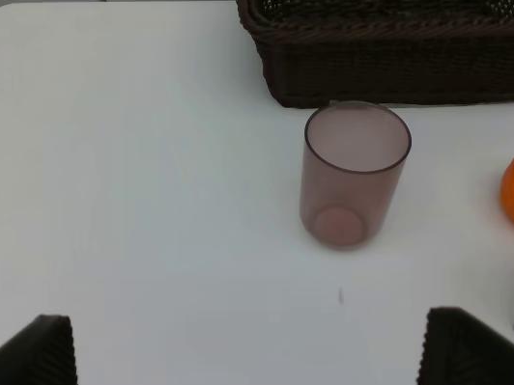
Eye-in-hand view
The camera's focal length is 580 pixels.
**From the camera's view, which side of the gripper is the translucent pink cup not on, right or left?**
left

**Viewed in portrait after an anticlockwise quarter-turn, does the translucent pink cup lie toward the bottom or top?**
top

